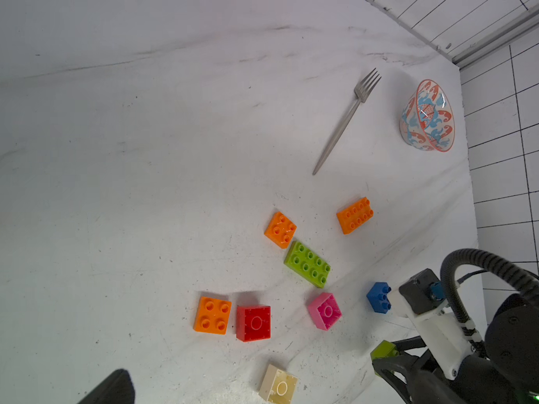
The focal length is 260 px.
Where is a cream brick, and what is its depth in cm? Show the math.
Pixel: (278, 385)
Endpoints: (262, 380), (294, 392)
Size in the image = √((294 − 262)² + (392 − 380)²) = 34 px
True size ≈ 3.8 cm
Distance from the camera = focal length × true size ÷ size in the image = 260 × 3.8 ÷ 34 = 29.1 cm
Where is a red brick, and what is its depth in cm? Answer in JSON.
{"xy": [253, 322], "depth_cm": 28.2}
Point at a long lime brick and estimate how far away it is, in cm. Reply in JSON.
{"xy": [307, 264], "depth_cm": 33.1}
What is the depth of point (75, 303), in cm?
21.6
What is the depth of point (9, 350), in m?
0.193
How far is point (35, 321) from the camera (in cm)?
20.2
